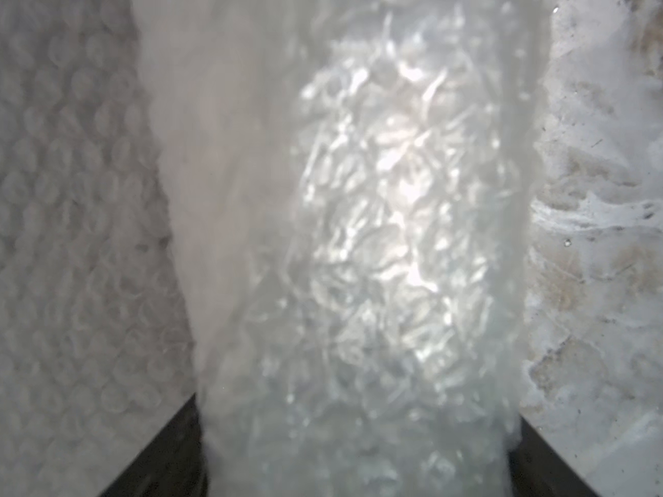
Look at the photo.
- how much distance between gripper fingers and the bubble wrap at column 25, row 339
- Approximately 0.116 m.
